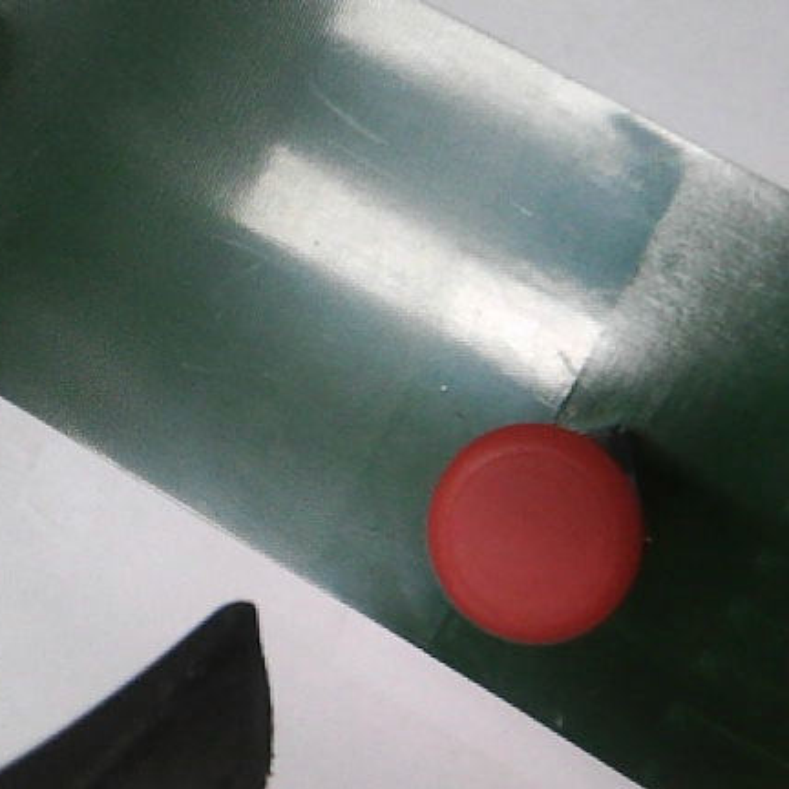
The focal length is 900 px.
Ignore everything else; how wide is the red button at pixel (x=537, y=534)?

2.9 cm

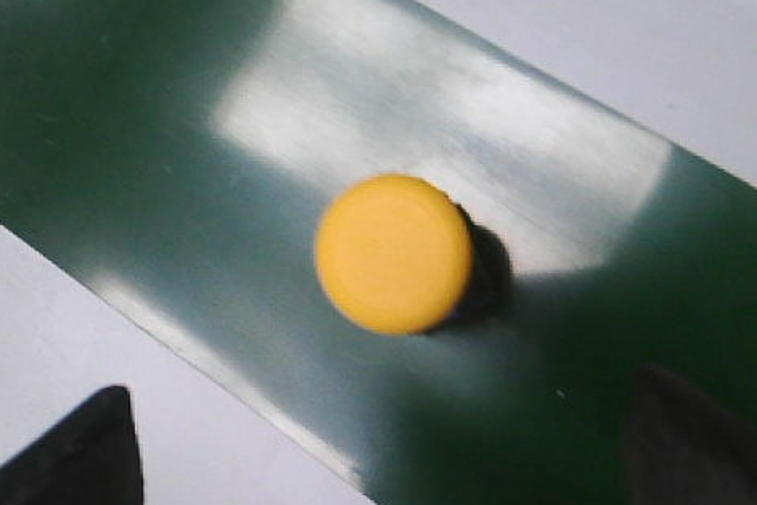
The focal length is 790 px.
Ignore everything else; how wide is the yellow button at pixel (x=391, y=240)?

3.4 cm

